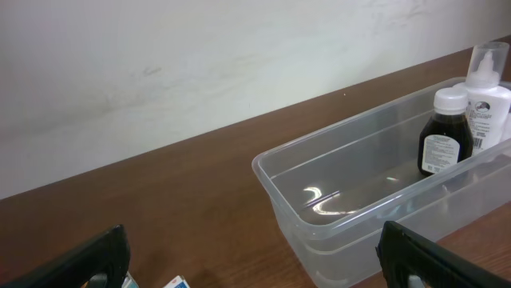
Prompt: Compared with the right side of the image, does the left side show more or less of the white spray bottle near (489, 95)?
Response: Less.

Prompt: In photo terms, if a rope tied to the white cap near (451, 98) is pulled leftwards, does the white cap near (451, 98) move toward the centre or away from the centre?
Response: Toward the centre.

